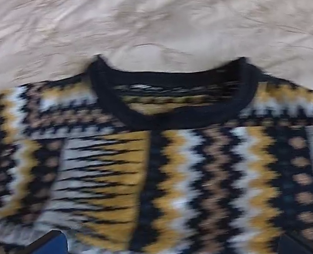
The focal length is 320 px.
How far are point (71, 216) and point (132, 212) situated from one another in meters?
0.052

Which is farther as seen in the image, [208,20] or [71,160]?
[208,20]

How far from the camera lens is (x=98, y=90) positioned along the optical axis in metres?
0.338

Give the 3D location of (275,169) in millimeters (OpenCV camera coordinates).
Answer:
(92, 32, 239)

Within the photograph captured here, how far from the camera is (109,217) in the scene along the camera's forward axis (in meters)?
0.247

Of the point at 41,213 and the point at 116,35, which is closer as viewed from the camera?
the point at 41,213

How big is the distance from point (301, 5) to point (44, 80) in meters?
0.340

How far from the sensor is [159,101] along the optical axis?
0.316 metres

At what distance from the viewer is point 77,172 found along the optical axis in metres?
0.282

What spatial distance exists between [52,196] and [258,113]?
0.642 ft

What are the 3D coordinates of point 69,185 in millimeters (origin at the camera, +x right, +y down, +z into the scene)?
(-76, 50, 276)

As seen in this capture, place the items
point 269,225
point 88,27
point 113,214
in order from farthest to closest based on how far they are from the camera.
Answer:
point 88,27 → point 113,214 → point 269,225

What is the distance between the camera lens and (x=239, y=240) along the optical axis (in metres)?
0.209

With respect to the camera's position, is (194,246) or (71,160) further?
(71,160)

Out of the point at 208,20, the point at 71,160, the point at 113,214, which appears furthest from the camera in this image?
the point at 208,20

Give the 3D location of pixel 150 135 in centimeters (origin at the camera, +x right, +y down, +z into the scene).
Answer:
(-0.5, 0.8, 28.8)

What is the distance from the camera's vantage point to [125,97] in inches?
12.96

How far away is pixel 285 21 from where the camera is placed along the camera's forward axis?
0.357 m

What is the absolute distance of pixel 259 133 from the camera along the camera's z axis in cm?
26.2

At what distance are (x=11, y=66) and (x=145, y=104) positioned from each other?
24.5 cm

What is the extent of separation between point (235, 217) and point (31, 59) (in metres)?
0.355

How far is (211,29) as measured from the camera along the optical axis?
0.374 m

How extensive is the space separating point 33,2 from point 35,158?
1.354 ft
